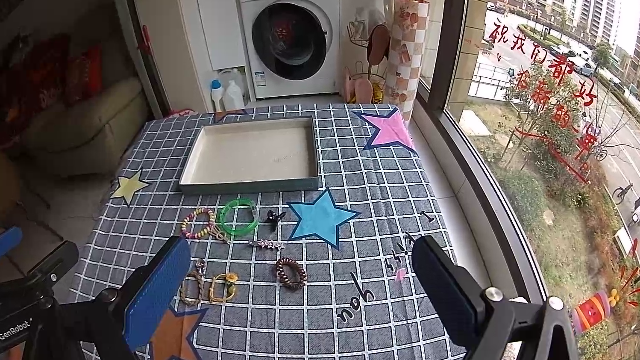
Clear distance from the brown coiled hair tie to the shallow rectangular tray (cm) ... 14.7
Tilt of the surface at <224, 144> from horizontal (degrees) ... 1
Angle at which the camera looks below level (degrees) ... 48
